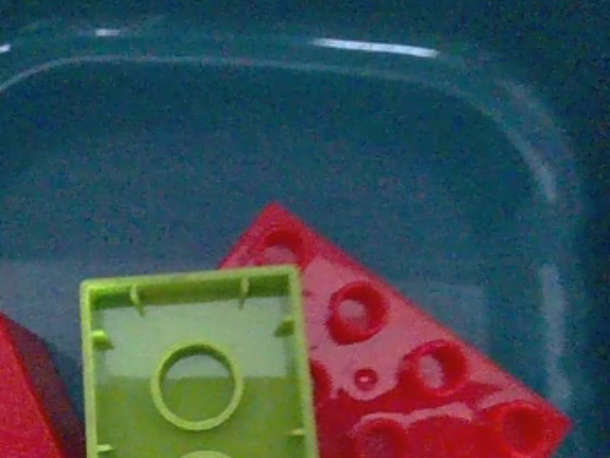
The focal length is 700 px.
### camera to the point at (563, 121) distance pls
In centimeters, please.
14.8 centimetres.

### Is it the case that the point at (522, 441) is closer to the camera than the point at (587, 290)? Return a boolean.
True

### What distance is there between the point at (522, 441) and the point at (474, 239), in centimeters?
4.3 centimetres.

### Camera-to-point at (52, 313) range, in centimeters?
13.0 centimetres.

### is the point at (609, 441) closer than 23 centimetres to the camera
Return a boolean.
True

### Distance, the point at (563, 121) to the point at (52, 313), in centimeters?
10.7 centimetres.

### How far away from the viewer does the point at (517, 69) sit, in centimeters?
14.8 centimetres.

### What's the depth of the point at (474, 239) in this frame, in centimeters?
14.6 centimetres.

